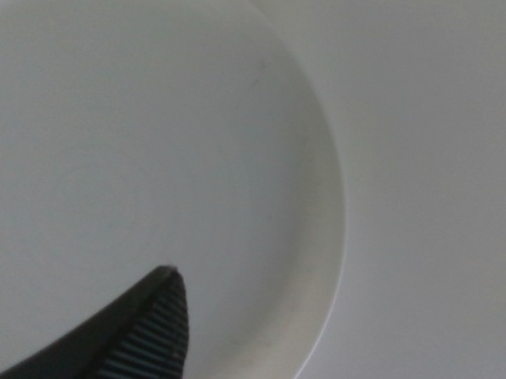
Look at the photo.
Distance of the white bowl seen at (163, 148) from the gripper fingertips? 4.6 inches.
